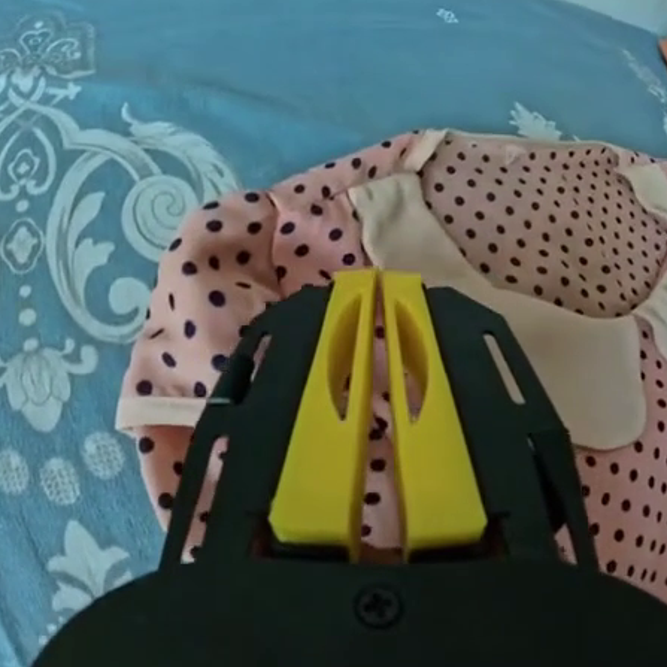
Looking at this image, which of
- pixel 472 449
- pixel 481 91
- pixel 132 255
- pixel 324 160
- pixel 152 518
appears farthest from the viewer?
pixel 481 91

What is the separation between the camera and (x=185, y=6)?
340 mm

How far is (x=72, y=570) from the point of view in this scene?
0.597 ft

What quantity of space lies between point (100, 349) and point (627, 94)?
0.754 metres

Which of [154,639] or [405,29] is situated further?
[405,29]

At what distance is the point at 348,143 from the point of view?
0.312 metres

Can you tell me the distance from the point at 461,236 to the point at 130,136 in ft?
0.852

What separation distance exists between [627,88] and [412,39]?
41.2 centimetres

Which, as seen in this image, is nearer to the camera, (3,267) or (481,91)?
(3,267)

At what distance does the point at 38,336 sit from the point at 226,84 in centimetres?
24.5

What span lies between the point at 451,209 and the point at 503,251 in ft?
0.165

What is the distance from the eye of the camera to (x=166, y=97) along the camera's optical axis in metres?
0.294

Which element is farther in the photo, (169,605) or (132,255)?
(132,255)

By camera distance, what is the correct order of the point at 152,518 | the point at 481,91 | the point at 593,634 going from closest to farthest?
the point at 593,634
the point at 152,518
the point at 481,91

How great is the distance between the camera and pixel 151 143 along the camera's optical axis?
0.911 ft

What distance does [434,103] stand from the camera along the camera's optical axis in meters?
0.354

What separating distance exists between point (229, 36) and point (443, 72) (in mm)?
224

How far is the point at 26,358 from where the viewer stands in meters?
0.214

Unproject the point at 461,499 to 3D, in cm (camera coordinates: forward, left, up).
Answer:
(6.8, -2.1, -2.9)

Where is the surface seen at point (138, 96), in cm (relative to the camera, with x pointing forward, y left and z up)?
(28.9, 16.5, 18.7)

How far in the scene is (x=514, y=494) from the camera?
6.6cm

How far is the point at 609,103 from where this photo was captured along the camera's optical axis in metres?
0.453

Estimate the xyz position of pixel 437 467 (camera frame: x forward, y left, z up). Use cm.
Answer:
(7.3, -1.8, -2.5)
